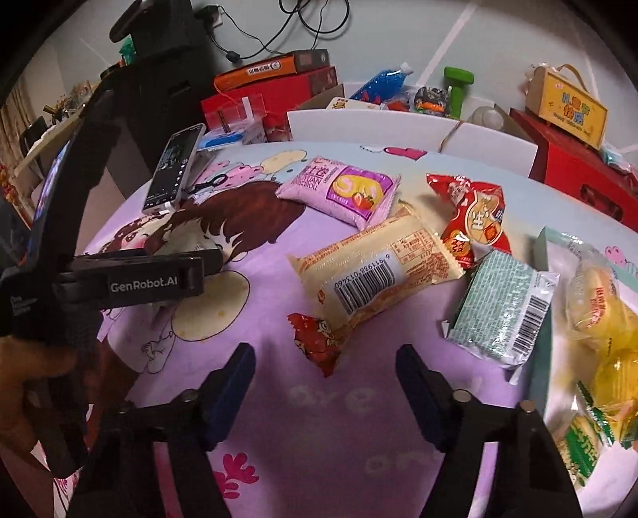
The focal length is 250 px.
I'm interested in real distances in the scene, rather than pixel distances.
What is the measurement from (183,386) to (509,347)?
0.20 meters

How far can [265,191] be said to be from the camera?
0.25 meters

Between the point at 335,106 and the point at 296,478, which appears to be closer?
the point at 296,478

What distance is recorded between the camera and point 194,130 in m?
0.30

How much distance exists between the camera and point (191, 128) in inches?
12.11

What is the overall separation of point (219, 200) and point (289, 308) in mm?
176

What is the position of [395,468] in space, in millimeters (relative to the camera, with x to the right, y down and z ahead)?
(37, 96, 95)

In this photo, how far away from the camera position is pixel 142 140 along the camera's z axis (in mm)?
386

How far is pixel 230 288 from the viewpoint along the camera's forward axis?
17.5cm

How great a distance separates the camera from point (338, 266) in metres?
0.13

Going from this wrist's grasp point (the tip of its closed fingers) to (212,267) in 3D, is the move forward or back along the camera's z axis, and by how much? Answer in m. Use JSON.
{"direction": "forward", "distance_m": 0.036}

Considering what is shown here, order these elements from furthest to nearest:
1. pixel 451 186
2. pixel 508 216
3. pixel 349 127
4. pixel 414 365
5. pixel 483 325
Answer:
pixel 349 127 → pixel 508 216 → pixel 451 186 → pixel 483 325 → pixel 414 365

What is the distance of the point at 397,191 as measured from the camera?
220mm

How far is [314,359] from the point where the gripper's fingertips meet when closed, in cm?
2.1

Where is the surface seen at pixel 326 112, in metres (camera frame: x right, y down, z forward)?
(0.005, -0.264, 0.319)

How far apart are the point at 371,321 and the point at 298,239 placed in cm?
9.2

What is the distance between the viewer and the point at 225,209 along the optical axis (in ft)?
0.79

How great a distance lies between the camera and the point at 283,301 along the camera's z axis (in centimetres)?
16.4

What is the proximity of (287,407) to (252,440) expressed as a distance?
2.9 centimetres

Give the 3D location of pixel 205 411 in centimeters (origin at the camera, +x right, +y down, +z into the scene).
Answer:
(-3.8, 4.2, 6.4)

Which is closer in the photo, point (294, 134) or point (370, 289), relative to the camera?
point (370, 289)

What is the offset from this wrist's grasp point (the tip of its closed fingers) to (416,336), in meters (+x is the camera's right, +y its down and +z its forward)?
(0.055, -0.003, 0.008)

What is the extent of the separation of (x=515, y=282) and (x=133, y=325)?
0.944 ft

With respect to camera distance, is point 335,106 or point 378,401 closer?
point 378,401

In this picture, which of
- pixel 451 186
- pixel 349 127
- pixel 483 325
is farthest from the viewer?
pixel 349 127

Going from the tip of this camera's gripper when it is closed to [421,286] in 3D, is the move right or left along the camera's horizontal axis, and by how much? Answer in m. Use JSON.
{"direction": "right", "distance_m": 0.061}

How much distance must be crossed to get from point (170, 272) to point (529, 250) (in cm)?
26.8
